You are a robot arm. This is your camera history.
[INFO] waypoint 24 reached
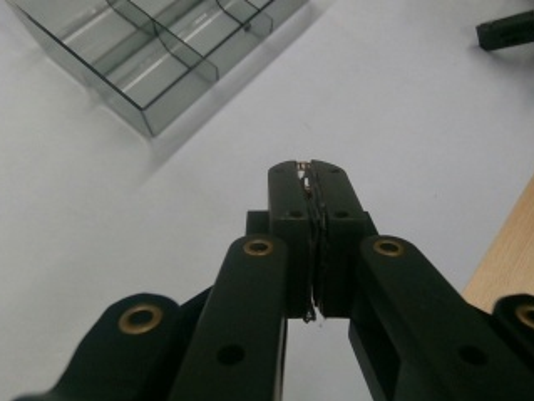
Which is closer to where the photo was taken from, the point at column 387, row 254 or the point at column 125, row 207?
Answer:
point at column 387, row 254
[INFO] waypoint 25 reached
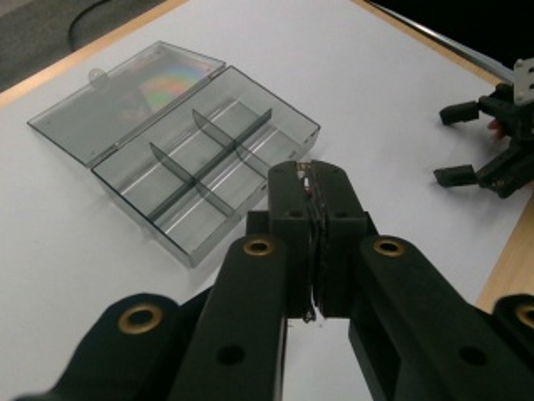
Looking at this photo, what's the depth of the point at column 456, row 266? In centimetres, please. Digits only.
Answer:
35.6
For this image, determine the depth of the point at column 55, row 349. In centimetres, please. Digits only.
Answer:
29.1
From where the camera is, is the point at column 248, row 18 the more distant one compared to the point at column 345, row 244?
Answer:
Yep.
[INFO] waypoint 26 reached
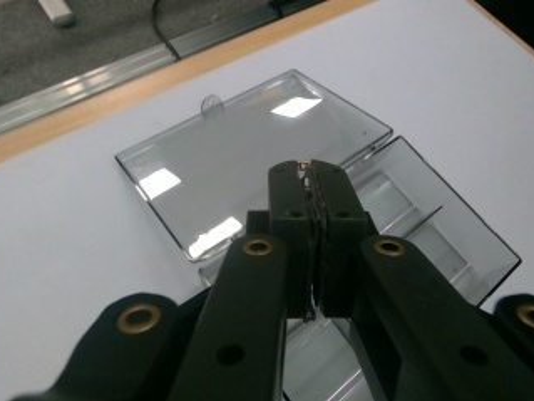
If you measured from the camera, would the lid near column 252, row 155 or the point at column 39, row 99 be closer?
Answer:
lid near column 252, row 155
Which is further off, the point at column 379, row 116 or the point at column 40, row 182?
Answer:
point at column 379, row 116
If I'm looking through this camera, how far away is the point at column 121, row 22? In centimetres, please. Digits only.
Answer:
124.5
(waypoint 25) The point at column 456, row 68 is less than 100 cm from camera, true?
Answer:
Yep.
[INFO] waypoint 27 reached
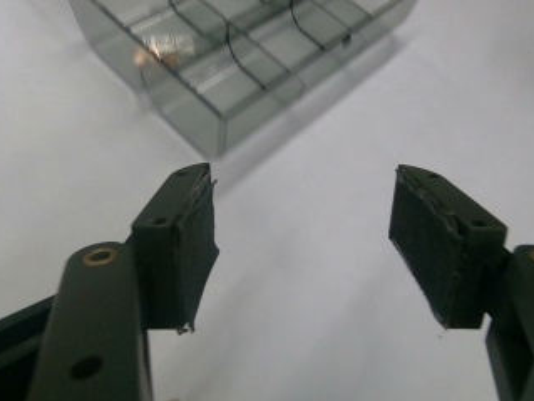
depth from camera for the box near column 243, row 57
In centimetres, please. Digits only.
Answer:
23.3
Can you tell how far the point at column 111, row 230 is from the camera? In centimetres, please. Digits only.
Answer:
17.5
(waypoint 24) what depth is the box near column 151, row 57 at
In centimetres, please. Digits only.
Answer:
27.1
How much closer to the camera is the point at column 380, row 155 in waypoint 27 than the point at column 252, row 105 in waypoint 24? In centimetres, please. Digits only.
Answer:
4.9
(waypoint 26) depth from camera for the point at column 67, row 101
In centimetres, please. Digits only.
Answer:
107.8
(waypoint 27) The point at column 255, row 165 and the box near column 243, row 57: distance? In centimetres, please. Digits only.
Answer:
7.8
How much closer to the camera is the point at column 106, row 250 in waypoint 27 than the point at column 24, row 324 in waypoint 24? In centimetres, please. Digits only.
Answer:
13.2
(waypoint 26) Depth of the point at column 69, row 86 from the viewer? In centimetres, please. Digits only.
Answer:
110.4
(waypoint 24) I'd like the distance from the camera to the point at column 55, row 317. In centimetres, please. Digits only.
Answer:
21.2
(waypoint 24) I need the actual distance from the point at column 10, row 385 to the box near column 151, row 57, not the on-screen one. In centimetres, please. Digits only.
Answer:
22.3
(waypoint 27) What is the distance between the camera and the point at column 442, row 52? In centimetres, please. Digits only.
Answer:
27.1
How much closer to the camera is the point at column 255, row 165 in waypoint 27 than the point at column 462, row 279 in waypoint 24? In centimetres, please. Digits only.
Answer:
3.3
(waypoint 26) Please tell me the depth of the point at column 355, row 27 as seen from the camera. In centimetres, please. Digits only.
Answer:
39.6
